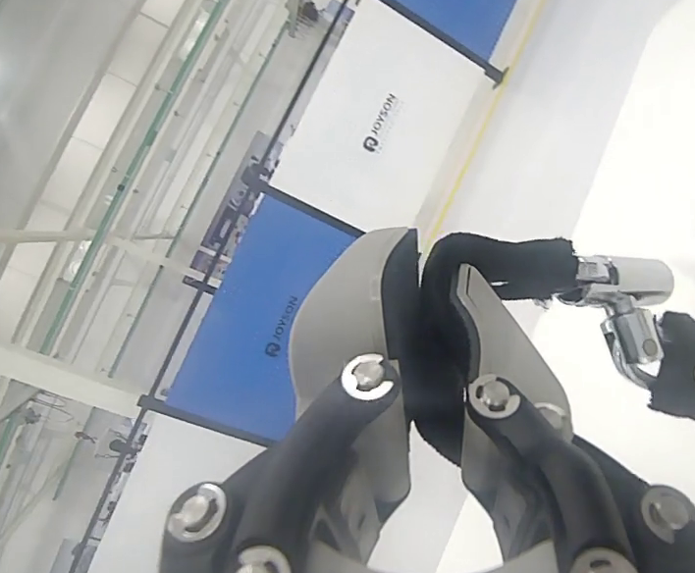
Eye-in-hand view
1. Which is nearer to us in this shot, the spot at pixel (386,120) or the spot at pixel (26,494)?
the spot at pixel (386,120)
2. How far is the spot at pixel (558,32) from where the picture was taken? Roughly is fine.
2.7 meters
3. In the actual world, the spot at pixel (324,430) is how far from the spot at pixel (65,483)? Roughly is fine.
5.4 meters
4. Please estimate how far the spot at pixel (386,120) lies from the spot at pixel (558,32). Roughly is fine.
1.2 meters
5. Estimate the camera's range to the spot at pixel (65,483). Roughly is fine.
4.5 meters
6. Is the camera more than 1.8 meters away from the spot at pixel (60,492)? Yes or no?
yes
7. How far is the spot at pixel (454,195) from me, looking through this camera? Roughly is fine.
3.1 meters
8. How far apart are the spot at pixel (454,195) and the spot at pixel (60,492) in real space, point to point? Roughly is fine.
4.3 meters
